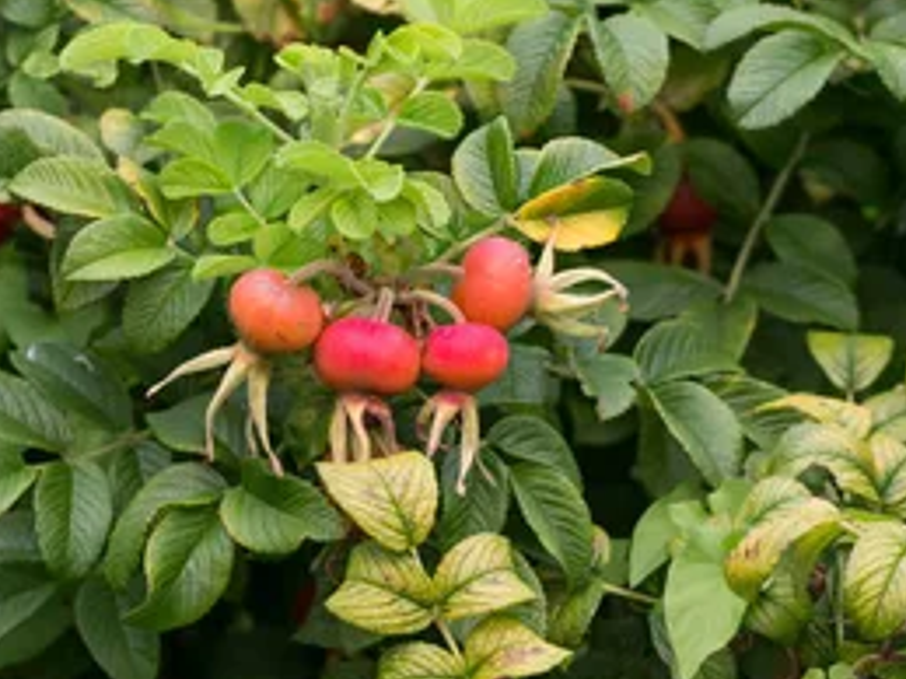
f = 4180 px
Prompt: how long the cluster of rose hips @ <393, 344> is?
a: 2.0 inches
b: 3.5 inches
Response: b

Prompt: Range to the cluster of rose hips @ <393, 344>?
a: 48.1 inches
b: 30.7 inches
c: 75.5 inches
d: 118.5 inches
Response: b

